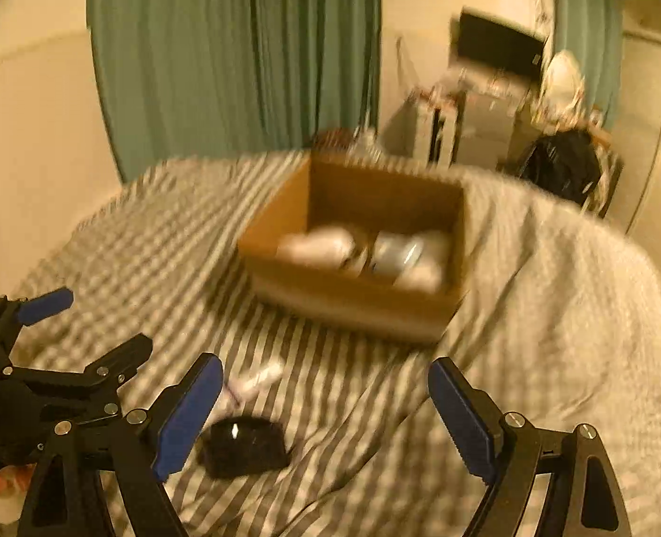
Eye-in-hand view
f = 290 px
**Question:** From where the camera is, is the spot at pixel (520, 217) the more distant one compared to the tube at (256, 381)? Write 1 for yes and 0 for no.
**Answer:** 1

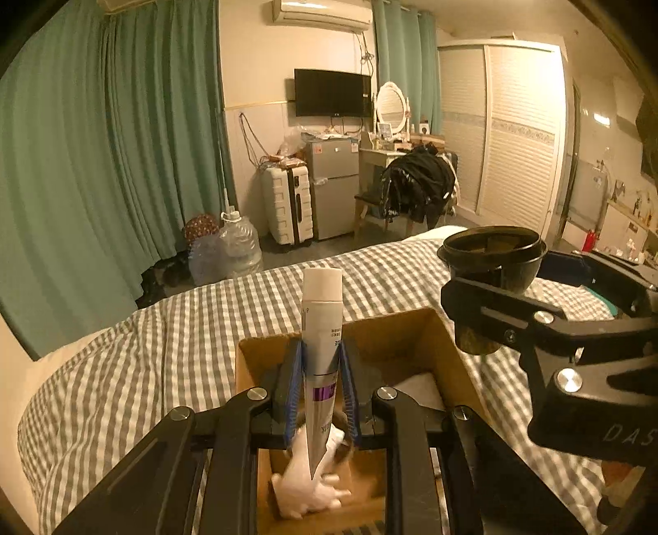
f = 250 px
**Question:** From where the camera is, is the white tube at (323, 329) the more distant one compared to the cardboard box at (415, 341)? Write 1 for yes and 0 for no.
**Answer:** 0

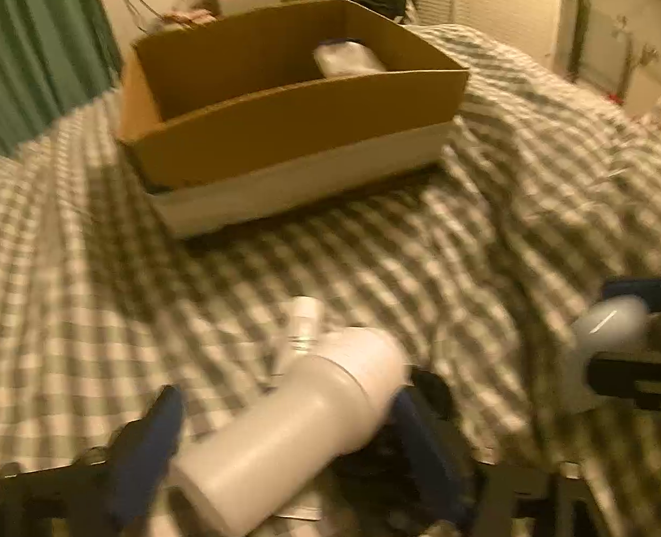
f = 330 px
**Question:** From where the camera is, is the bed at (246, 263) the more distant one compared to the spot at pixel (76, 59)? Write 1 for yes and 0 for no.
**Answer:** 0

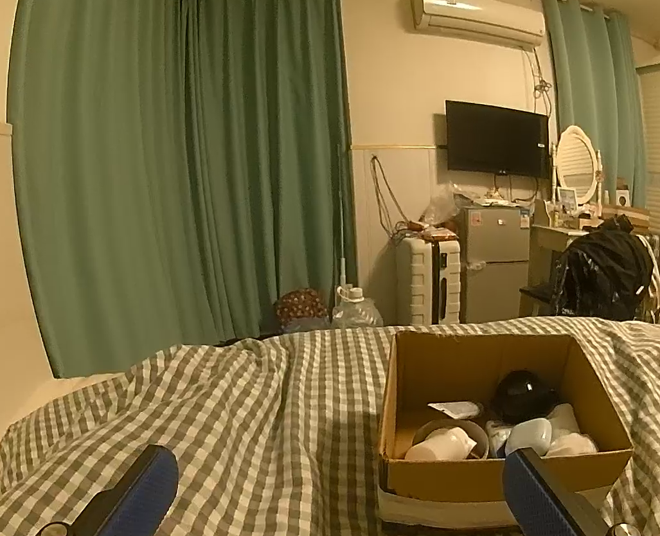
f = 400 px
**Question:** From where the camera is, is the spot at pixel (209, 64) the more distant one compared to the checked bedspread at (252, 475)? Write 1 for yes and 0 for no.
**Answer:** 1

